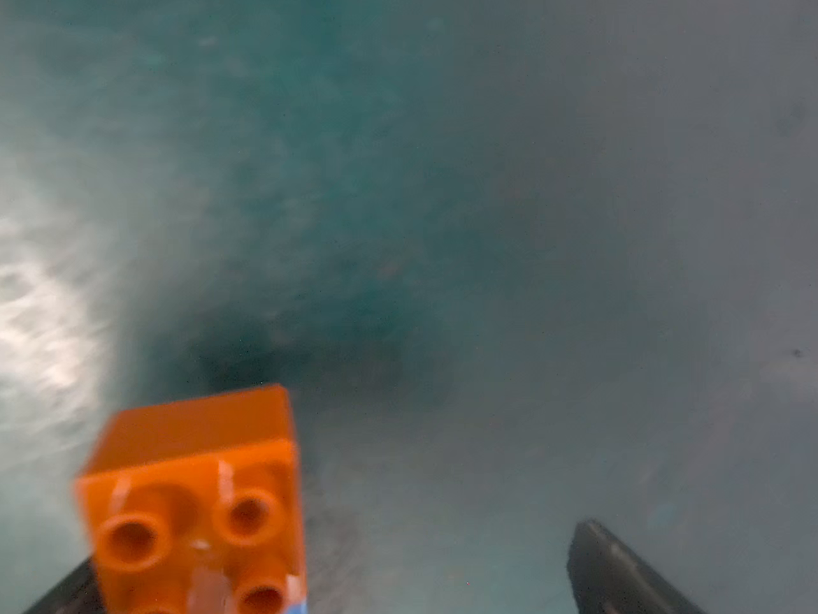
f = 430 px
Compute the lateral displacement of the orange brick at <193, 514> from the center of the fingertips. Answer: left 0.026 m
